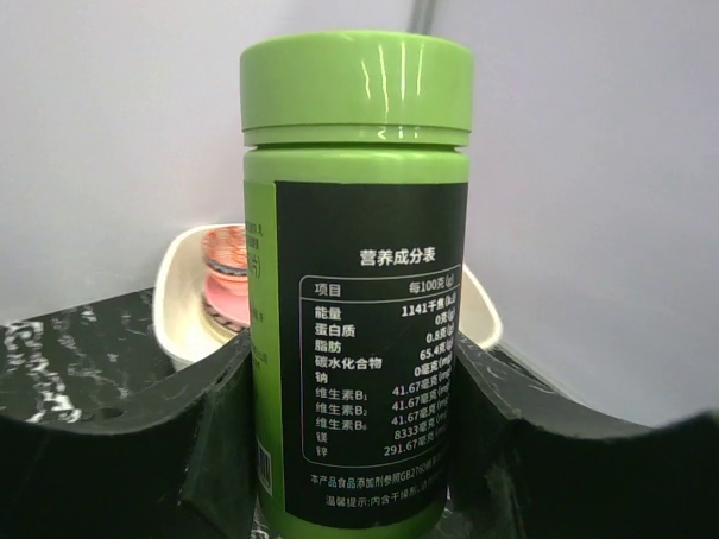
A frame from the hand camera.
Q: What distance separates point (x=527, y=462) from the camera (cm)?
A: 6.7 centimeters
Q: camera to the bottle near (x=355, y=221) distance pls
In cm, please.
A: 8.4 centimeters
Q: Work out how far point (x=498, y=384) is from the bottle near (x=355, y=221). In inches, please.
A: 1.7 inches
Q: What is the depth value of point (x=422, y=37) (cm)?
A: 8.3 centimeters
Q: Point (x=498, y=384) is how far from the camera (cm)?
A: 9.2 centimeters
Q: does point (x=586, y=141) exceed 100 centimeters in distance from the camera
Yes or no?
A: no
